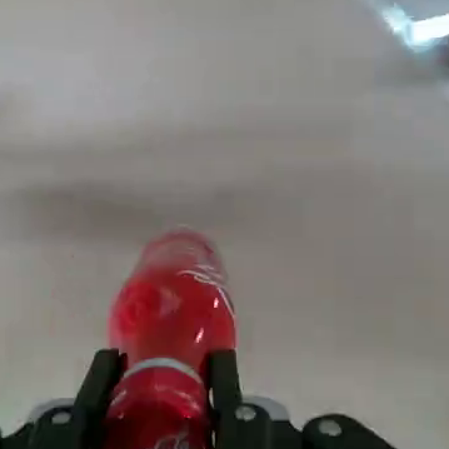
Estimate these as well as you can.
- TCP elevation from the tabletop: 43.4 centimetres
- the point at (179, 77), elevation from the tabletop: 0.0 centimetres
